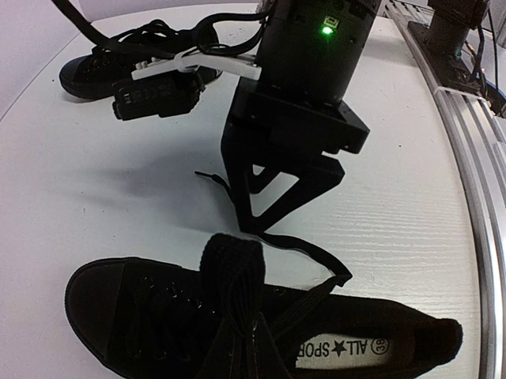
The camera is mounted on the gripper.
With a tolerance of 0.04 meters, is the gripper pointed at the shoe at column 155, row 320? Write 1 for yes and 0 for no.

0

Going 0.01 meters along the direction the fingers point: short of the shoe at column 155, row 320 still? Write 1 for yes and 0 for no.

1

